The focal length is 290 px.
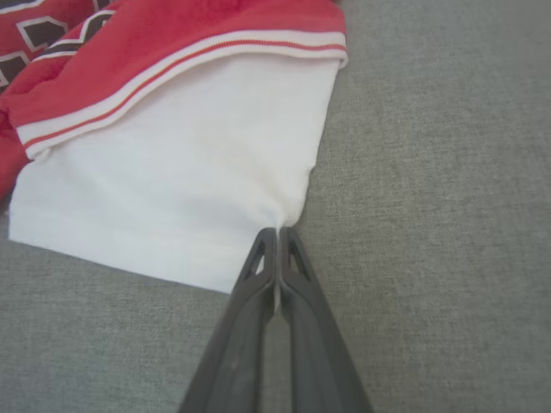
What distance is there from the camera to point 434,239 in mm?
97

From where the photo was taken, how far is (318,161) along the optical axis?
0.117m

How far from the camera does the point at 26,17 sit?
150 mm

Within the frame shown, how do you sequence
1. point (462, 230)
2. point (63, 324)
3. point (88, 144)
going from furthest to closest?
point (88, 144) > point (63, 324) > point (462, 230)

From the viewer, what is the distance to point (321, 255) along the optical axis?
0.340 feet

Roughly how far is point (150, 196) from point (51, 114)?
0.069 metres

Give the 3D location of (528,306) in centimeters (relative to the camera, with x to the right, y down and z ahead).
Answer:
(7.9, 3.1, 8.6)

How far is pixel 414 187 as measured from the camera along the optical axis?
0.105 meters

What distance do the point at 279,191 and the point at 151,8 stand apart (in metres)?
0.111

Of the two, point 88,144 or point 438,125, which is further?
point 88,144

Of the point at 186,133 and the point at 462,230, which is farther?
the point at 186,133

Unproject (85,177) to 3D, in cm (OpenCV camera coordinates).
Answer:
(-8.5, -1.3, 13.2)

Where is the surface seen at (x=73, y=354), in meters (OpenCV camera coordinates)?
(-0.077, 0.057, 0.113)

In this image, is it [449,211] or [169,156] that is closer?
[449,211]

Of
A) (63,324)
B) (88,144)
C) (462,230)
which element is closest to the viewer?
(462,230)

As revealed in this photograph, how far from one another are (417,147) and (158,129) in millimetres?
110

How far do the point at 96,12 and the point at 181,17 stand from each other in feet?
0.204

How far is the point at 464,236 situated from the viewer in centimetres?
9.6

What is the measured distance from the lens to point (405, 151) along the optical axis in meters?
0.111

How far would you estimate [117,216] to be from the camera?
0.411ft

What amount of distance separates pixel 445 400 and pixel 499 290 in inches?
1.49

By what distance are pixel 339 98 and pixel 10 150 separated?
6.21 inches

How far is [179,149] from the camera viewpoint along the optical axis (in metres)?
0.127
